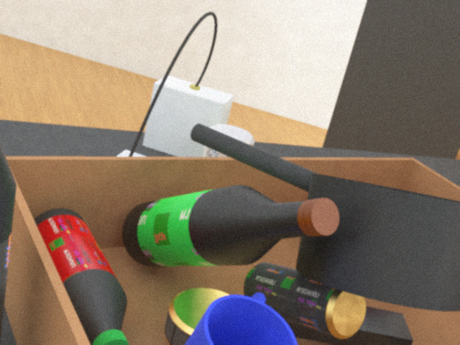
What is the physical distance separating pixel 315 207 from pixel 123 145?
0.619m

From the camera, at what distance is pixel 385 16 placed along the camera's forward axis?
7.381ft

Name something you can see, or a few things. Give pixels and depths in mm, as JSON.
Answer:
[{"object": "mug", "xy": [241, 323], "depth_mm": 525}, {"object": "can", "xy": [306, 300], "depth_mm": 614}]

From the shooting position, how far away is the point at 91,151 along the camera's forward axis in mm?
1021

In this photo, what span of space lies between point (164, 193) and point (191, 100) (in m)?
0.300

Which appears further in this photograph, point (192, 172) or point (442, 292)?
point (192, 172)

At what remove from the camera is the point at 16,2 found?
12.708 feet

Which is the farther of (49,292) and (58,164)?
(58,164)

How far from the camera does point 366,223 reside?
0.552m

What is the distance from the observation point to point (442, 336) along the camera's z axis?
758 millimetres

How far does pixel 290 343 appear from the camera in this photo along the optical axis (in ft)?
1.631

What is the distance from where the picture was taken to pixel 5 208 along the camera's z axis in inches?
17.96

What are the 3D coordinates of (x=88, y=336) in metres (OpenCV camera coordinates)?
(-0.125, 0.145, 0.566)

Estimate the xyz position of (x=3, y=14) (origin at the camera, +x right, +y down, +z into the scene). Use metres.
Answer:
(-1.380, -0.967, 3.919)

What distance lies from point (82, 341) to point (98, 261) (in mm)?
190

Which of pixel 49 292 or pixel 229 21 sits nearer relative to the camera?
pixel 49 292

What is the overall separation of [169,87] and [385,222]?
57.4cm

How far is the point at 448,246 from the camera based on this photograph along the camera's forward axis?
0.548 m
